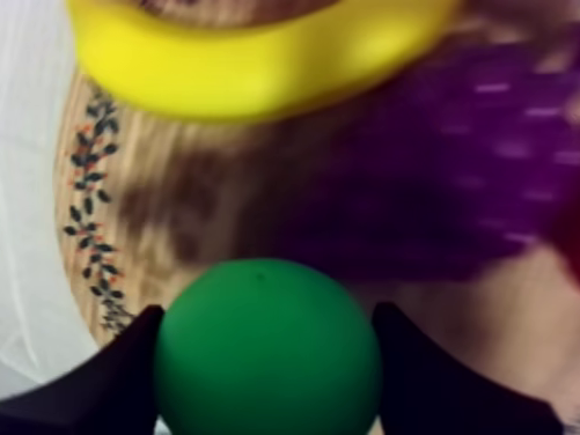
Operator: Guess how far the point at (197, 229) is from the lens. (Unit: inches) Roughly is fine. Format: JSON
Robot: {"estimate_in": 8}
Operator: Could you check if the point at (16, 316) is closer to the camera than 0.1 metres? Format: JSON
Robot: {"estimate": false}
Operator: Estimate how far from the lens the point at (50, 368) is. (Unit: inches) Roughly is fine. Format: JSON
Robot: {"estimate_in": 10}
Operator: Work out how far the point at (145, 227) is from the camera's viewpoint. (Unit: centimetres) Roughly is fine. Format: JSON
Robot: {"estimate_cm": 20}
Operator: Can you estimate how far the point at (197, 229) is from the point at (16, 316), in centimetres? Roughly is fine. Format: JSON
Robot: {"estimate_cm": 16}
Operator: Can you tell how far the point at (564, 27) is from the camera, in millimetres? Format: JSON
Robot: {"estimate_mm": 130}
